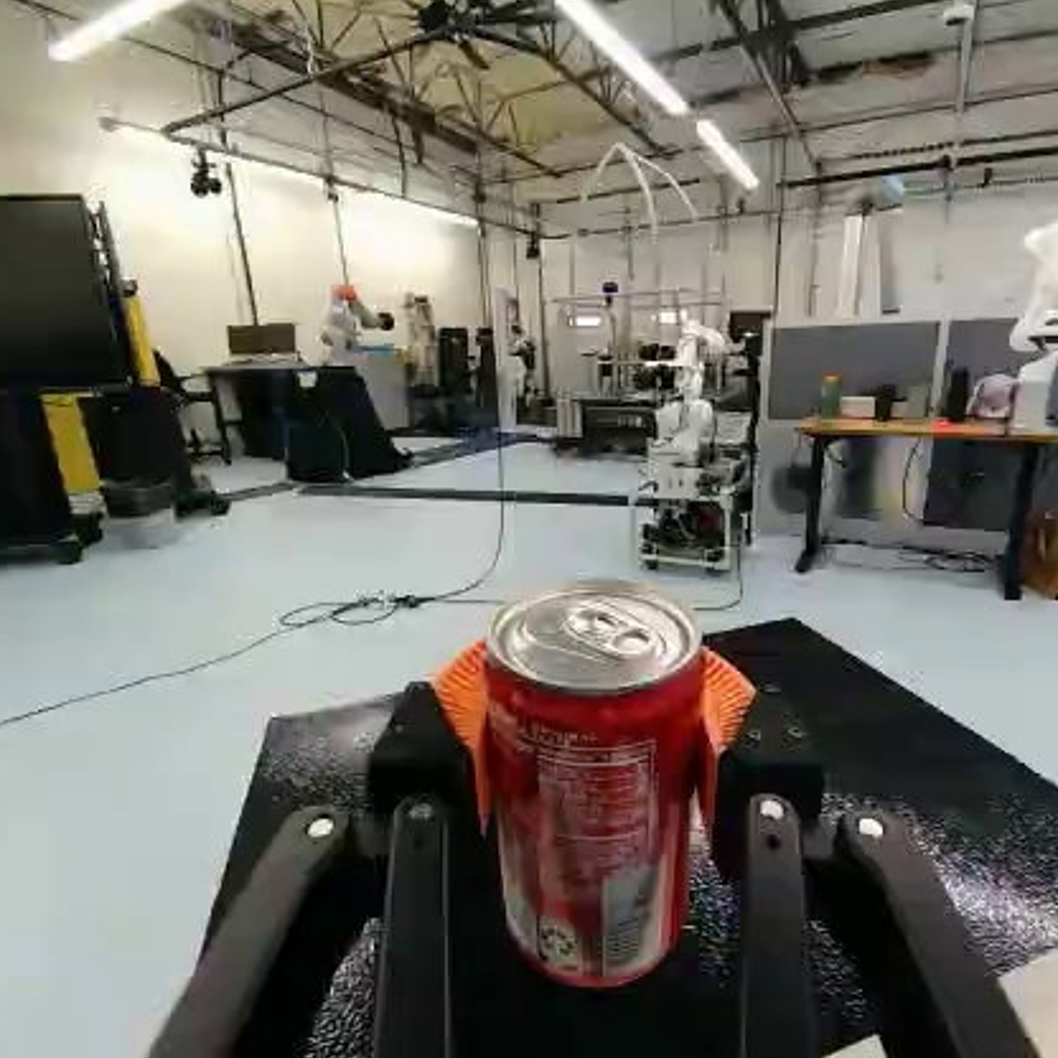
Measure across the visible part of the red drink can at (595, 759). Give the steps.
Actual span ≈ 11.4 cm
Opposite edges: (591, 584), (601, 985)
Span in the image = √((601 − 591)² + (985 − 584)²) = 401 px
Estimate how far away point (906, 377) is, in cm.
310.2
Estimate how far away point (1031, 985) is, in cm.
25.2
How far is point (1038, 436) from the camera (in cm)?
255.2
